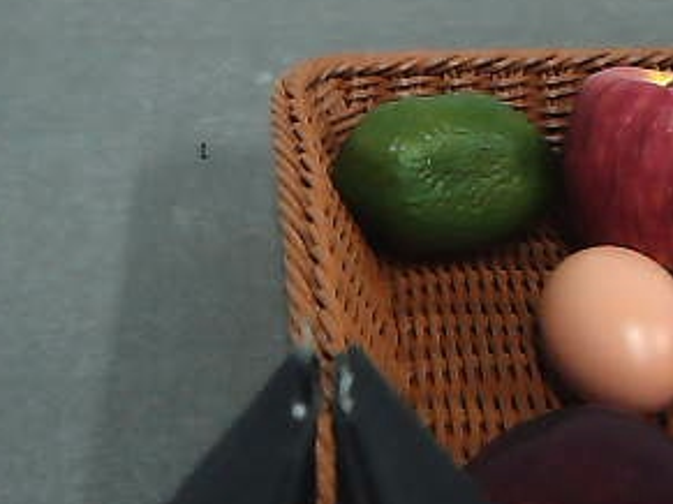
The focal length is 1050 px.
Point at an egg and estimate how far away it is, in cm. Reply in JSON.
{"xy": [618, 327], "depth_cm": 29.5}
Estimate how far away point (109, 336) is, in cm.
36.0
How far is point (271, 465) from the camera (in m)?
0.097
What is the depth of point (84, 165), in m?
0.472
